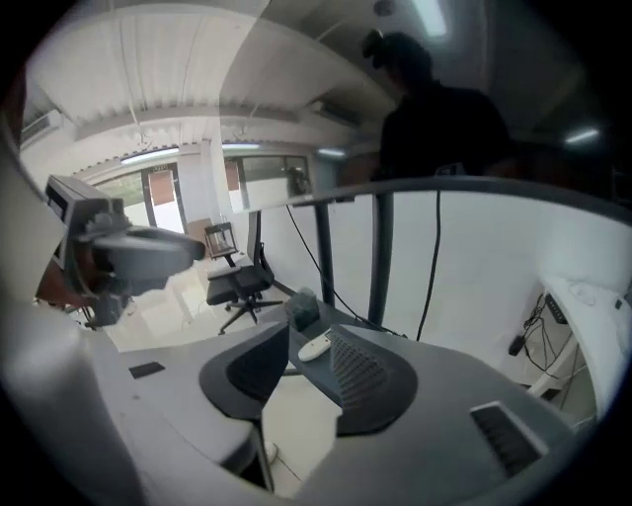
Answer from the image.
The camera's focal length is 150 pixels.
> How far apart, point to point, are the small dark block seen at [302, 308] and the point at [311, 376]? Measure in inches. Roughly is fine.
Roughly 8 inches
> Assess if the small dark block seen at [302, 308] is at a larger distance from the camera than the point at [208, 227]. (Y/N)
N
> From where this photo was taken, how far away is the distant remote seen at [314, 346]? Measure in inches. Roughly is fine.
Roughly 15 inches
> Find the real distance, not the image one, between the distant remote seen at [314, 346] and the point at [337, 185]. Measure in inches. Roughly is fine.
Roughly 16 inches
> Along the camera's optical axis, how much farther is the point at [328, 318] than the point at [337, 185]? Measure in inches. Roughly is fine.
Roughly 11 inches
